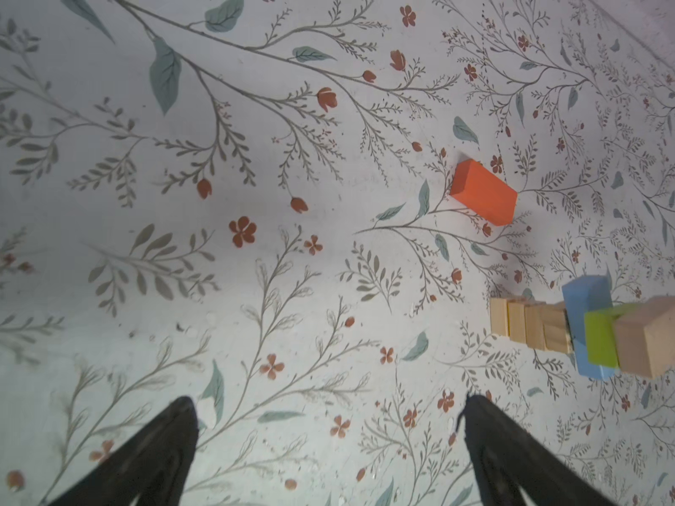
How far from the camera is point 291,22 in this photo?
0.19m

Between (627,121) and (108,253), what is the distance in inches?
22.26

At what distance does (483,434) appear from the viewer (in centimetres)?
8.6

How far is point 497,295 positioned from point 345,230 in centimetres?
16.1

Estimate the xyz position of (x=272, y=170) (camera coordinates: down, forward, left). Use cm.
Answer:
(-5.0, 18.2, 4.2)

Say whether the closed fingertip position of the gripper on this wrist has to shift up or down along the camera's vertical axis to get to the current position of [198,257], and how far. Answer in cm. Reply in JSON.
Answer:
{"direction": "up", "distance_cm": 4.8}

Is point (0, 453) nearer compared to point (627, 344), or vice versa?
point (0, 453)

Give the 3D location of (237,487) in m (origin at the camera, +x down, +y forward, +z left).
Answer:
(0.127, 0.166, 0.057)

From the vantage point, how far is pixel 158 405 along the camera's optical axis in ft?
0.50

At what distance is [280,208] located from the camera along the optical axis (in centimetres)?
18.3

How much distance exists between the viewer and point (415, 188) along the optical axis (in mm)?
228

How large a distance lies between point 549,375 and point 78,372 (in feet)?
1.22

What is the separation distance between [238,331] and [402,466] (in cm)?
15.4

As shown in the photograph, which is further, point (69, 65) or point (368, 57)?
point (368, 57)

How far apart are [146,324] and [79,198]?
0.07 meters

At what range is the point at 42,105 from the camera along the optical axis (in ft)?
0.45

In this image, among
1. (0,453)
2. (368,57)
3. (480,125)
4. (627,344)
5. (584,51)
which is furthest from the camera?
(584,51)

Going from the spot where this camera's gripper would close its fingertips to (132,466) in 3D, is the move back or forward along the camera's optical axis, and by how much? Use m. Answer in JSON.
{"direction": "back", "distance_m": 0.027}

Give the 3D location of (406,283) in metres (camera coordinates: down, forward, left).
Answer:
(0.022, 0.219, -0.052)

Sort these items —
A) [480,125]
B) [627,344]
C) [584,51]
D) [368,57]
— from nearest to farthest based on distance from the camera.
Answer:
[627,344] → [368,57] → [480,125] → [584,51]

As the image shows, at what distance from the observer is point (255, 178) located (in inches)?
6.98

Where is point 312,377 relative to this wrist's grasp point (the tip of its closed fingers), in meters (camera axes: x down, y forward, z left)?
(0.026, 0.092, 0.015)

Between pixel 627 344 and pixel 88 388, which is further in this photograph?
pixel 627 344

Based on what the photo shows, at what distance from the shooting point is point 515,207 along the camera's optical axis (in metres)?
0.28

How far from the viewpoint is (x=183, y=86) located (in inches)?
6.42

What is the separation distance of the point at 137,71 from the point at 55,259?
10.1 cm

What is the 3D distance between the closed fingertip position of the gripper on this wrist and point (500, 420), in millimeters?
50
